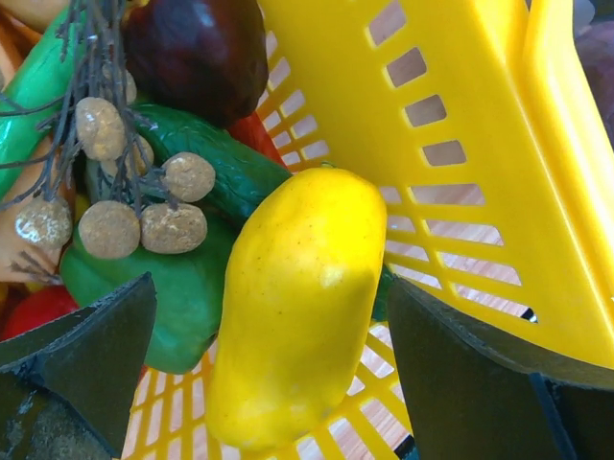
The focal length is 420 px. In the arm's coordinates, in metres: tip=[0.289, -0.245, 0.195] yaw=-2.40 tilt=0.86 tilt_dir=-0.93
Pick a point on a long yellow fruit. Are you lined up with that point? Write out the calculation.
Long yellow fruit: at (302, 273)
Where the gripper would land, going straight down: (271, 282)
Gap right in the picture ~ 0.009 m
Gap up in the picture ~ 0.004 m
Picture right, in the arm's axes = (cos(yaw), sin(yaw)) = (cos(-2.40), sin(-2.40)) = (-0.737, -0.675)
Picture up, in the arm's axes = (-sin(yaw), cos(yaw)) = (0.675, -0.737)
Move = gap right * picture right + gap up * picture up = 0.009 * (-0.737, -0.675) + 0.004 * (0.675, -0.737) = (-0.004, -0.009) m
Goal = tip + move = (0.289, -0.245) + (-0.004, -0.009) = (0.285, -0.254) m
Length of the move = sqrt((-0.004)**2 + (-0.009)**2) = 0.010 m
Lined up (within 0.02 m)? 0.010 < 0.02, so yes
